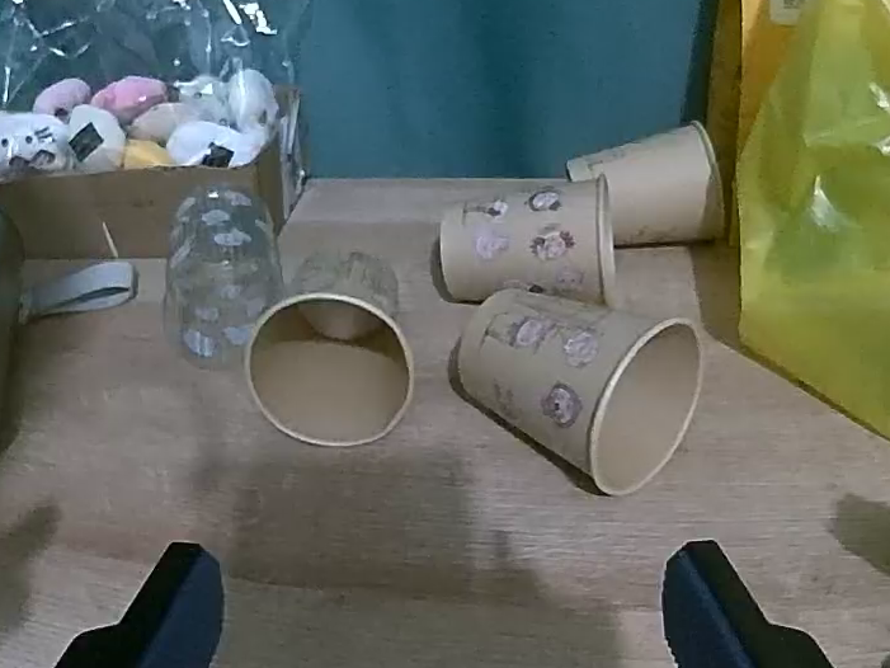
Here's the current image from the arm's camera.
Is the measured width of the printed cup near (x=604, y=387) below 3 centimeters? Return a boolean. Answer: False
With the wrist camera held in place, toward which side should the printed cup be moved to centre it horizontally in the image? Answer: Left
